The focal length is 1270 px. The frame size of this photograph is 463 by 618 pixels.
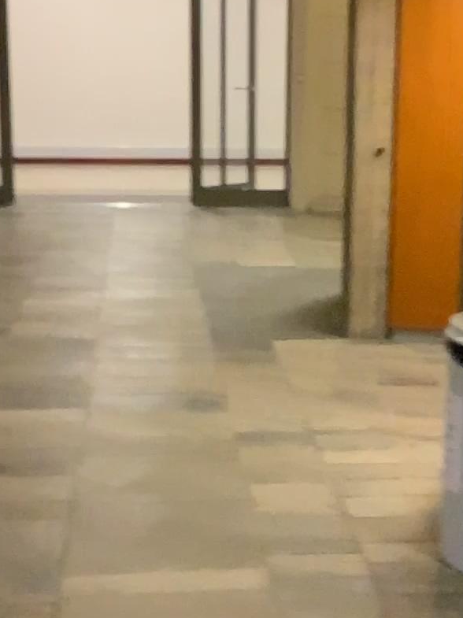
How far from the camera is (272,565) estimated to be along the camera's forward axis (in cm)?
374

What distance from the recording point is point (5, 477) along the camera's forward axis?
442 centimetres

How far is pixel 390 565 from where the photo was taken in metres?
3.73

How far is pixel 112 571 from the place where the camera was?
12.1ft
